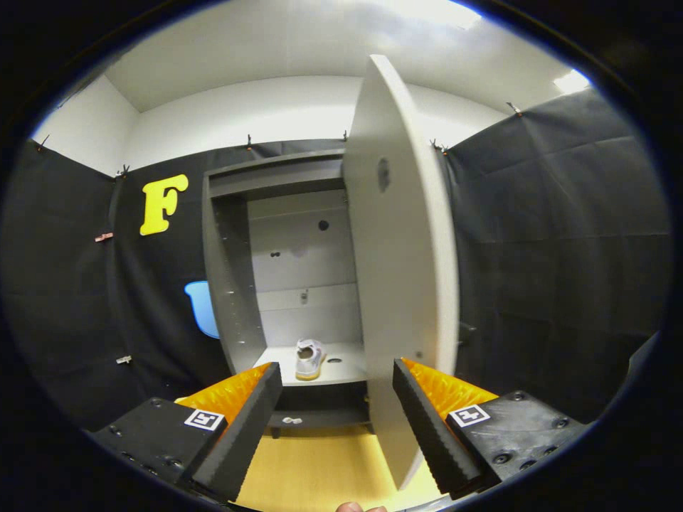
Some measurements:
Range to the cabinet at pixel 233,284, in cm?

57.9 centimeters.

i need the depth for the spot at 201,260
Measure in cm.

85.0 centimeters.

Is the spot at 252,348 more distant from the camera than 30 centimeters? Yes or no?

Yes.

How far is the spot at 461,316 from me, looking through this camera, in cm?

104.8 centimeters.

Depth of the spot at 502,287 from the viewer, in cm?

81.4 centimeters.

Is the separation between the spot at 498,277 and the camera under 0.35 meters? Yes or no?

No.

